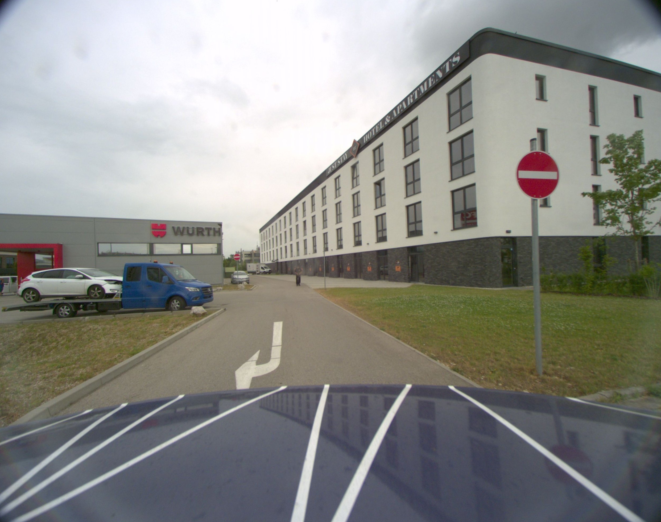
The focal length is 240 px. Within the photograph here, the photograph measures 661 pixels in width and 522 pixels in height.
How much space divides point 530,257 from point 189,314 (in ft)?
59.2

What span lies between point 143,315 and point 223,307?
3.30m

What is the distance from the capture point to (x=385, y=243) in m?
21.8

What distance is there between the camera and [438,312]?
7.79 metres

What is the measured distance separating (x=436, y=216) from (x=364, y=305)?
1007cm

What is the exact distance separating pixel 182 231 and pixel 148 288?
15.6m

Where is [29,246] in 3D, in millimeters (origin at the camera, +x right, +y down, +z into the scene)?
(-23607, -1160, 18727)

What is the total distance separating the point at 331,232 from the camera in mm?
31671

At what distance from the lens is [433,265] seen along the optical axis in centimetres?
1710

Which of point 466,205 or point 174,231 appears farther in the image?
point 174,231

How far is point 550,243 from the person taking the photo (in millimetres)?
14561

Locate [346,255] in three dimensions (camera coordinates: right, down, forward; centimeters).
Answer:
(191, -58, 2820)

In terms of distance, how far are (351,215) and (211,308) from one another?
735 inches

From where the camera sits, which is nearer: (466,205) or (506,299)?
(506,299)

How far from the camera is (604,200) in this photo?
9885 millimetres

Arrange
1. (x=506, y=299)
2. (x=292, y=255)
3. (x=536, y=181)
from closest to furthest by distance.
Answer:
(x=536, y=181), (x=506, y=299), (x=292, y=255)

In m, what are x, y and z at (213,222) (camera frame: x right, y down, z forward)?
(-12.06, -3.96, 24.93)

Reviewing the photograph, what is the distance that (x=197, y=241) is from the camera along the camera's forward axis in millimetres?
24292

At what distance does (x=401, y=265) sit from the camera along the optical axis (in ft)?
65.5

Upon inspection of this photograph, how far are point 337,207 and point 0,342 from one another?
27260 millimetres

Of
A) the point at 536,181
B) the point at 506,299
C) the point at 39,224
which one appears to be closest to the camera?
the point at 536,181

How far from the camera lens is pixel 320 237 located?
3599cm

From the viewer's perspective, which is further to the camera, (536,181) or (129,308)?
(129,308)
